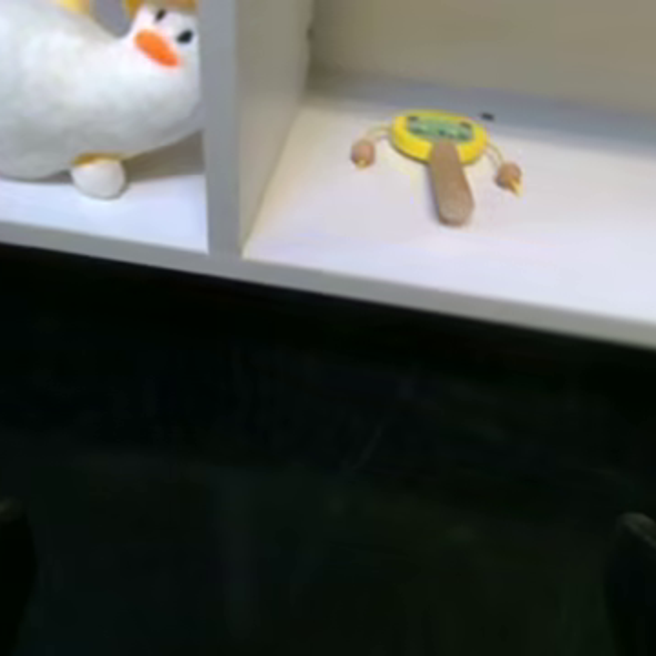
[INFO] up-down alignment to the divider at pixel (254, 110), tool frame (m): up by 0.041
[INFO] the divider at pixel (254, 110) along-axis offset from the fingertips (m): 0.169
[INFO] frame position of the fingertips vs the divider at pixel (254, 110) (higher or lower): lower
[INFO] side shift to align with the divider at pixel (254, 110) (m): left by 0.029
